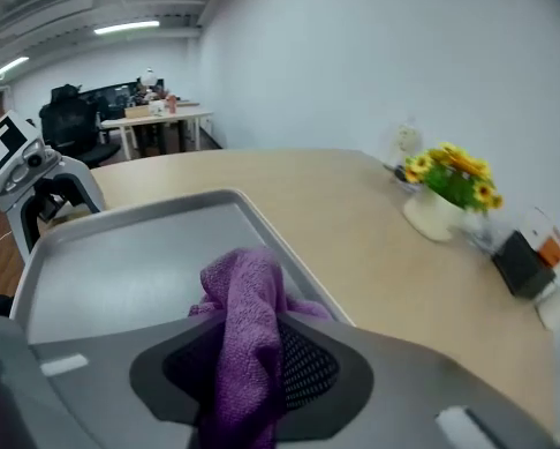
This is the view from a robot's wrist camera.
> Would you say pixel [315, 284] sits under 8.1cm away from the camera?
nope
